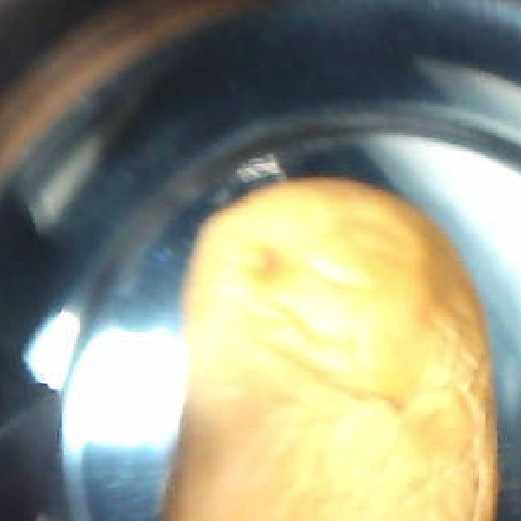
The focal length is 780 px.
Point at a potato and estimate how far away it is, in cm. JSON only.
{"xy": [334, 426], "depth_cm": 10.1}
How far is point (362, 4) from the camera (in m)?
0.143
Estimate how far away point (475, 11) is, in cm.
14.1
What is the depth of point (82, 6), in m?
0.132
